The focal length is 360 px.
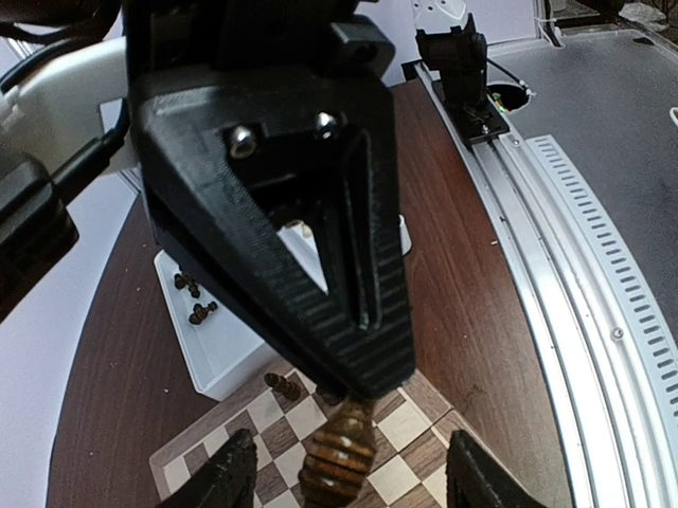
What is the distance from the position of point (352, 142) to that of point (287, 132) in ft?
0.066

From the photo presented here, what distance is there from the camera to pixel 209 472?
0.221 feet

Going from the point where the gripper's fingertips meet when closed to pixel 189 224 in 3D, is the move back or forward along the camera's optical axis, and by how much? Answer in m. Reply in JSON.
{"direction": "back", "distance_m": 0.022}

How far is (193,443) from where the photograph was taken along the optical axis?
1.000 feet

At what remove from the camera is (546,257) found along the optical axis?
1.028ft

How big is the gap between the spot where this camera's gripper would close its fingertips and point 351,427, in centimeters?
2.2

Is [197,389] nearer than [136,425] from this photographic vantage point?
Yes

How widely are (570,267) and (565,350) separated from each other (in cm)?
8.5

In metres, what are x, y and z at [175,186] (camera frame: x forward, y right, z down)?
(0.066, -0.035, -0.016)

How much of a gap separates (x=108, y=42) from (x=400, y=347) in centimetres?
10.8

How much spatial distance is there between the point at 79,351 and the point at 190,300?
29.2 cm

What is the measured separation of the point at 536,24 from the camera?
0.537 m

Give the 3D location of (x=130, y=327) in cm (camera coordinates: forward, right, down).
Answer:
(48.3, -34.1, 9.9)

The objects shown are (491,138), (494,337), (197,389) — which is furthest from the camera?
(491,138)

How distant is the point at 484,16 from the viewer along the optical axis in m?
0.543

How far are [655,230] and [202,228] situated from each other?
15.89 inches

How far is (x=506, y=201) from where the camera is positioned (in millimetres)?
368

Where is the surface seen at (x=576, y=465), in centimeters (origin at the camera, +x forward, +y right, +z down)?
(20.4, 17.4, 15.3)

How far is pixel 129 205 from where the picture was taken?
0.772m

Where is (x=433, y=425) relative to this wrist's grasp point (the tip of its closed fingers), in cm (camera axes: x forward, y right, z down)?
(15.2, 6.3, 6.8)

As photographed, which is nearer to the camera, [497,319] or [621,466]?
[621,466]

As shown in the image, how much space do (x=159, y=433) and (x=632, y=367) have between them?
493 millimetres

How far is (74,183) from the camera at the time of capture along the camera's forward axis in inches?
2.89

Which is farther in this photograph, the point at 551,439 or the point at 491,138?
the point at 491,138

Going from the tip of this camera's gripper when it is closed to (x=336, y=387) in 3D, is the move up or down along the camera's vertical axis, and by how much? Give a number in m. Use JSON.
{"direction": "up", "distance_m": 0.021}

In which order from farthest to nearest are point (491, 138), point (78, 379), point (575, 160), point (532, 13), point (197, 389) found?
point (532, 13) > point (78, 379) > point (491, 138) > point (575, 160) > point (197, 389)

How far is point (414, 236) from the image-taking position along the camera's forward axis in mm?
389
